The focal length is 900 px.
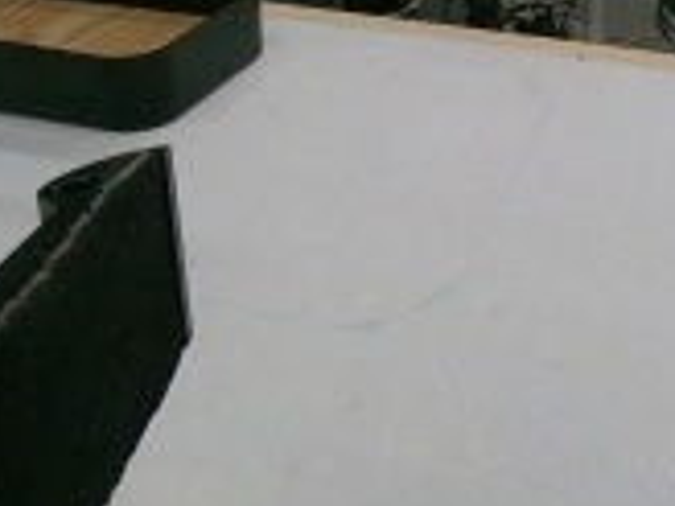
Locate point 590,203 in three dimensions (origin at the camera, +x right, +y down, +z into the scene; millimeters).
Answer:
(81, -16, 279)

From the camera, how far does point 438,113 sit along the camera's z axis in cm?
33.6

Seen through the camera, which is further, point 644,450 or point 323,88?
point 323,88

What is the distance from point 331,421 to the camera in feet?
0.684

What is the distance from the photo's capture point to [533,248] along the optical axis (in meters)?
0.259

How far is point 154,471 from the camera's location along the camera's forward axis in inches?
7.89

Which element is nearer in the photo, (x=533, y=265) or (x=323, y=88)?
(x=533, y=265)

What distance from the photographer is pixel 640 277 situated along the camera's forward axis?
24.5 centimetres

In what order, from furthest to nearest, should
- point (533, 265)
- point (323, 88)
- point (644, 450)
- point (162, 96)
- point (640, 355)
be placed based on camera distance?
point (323, 88) > point (162, 96) > point (533, 265) > point (640, 355) > point (644, 450)

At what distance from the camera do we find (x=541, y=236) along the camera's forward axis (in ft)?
0.868

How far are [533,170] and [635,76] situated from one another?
3.73 inches

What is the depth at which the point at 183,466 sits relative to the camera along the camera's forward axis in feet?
0.658

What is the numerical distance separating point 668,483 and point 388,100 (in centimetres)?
19.9

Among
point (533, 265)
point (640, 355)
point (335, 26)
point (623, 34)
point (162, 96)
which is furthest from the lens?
point (623, 34)

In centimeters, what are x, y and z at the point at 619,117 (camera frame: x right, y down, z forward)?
(10.7, -5.1, 32.7)

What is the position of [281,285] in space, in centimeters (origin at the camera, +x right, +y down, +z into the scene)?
(-1.4, 0.9, 25.2)

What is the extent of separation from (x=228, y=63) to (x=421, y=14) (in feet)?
4.707

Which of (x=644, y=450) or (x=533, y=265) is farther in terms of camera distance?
(x=533, y=265)

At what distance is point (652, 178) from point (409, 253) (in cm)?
9.1

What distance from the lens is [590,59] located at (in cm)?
37.3

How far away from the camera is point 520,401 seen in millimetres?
210

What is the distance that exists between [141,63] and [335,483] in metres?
0.185

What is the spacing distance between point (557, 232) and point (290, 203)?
0.085 meters
